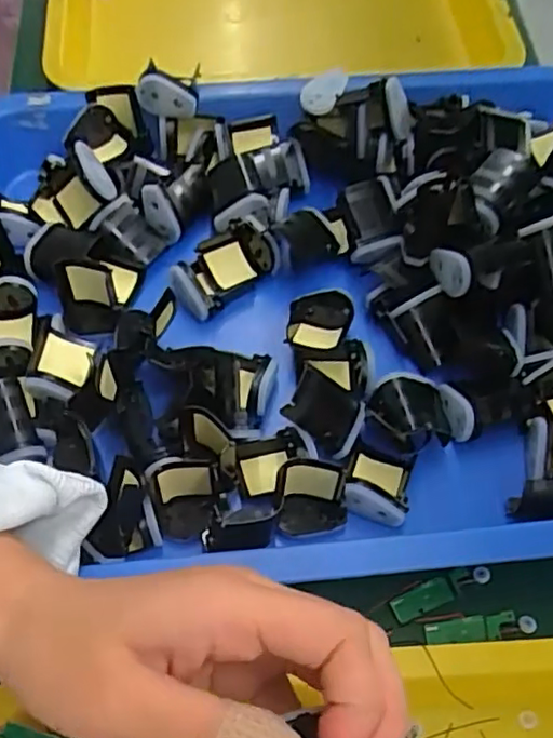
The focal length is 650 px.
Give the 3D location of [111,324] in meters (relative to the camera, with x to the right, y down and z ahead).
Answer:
(-0.095, -0.019, 0.389)

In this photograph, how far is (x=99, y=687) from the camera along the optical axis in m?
0.15

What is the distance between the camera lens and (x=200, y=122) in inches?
18.26

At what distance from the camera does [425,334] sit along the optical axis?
38.2 cm

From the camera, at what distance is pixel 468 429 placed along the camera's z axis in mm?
344

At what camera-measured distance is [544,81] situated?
489 mm

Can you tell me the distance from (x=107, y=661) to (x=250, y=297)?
28.5cm

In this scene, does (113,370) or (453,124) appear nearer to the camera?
(113,370)

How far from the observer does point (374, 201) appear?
16.89 inches

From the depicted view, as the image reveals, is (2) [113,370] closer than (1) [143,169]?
Yes

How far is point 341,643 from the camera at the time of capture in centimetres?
15.7

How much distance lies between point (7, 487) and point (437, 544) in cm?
18.1

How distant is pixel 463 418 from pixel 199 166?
0.24 metres

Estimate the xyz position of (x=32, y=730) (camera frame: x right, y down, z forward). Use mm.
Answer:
(-95, 142, 226)

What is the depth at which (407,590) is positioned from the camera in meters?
0.30

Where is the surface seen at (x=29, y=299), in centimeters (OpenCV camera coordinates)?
(-13.8, -3.2, 37.9)

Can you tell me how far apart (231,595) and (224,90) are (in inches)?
15.43

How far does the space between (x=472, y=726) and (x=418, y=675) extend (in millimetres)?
42

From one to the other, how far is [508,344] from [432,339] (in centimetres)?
4.0

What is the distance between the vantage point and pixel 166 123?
45.5 centimetres
